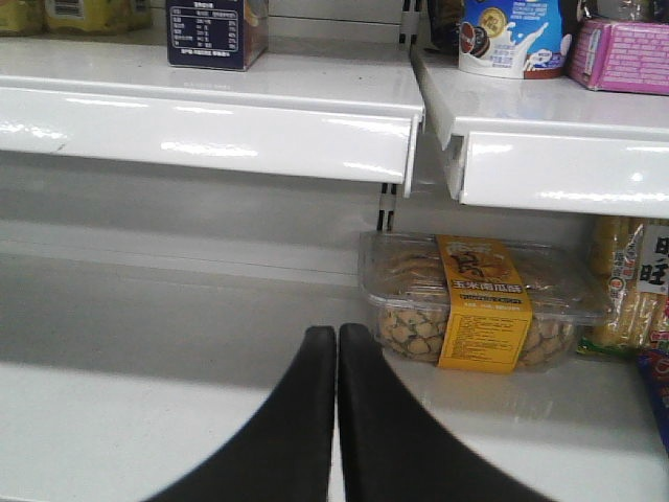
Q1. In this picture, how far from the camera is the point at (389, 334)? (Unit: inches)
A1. Around 20.2 inches.

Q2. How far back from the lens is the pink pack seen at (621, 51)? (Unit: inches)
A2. Around 10.6 inches.

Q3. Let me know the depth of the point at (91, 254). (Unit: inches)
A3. Around 26.7 inches.

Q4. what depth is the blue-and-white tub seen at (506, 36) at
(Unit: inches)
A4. Around 12.1 inches.

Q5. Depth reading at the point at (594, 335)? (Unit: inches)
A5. Around 21.1 inches.

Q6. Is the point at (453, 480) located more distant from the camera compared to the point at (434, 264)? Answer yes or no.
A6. No.

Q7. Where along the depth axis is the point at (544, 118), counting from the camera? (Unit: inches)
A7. Around 8.2 inches.

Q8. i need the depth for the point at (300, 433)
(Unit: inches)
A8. Around 2.9 inches.

